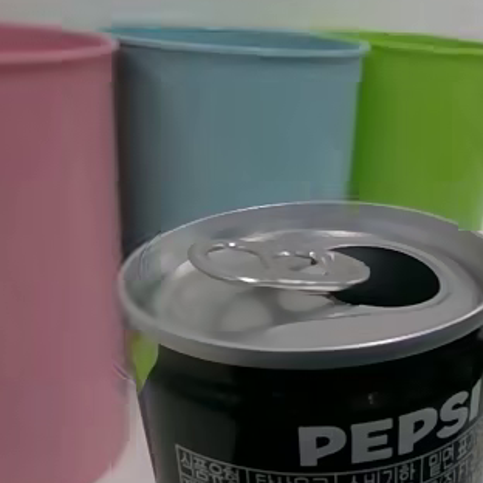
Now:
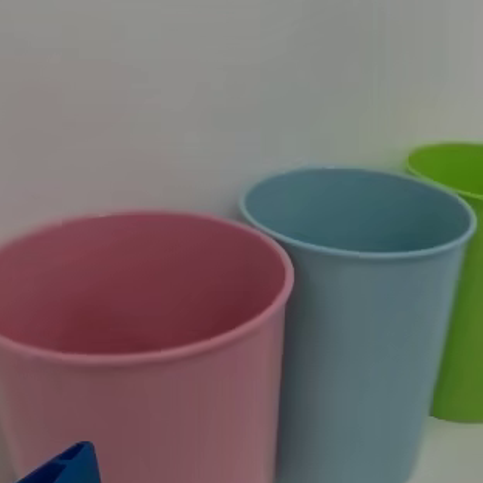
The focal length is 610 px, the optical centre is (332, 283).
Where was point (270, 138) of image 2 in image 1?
out of view
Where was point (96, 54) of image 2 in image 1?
out of view
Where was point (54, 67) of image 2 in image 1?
out of view
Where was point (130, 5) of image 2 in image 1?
out of view
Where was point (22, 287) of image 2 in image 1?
out of view
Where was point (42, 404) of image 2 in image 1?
out of view
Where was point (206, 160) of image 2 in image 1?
out of view
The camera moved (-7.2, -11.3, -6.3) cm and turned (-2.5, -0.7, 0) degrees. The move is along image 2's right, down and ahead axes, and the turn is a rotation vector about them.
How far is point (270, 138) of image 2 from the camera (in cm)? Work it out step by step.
In image 1: out of view, so can't triangulate
Depth by eye: about 46.4 cm
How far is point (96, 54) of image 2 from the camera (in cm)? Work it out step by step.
In image 1: out of view, so can't triangulate
Depth by eye: about 35.4 cm
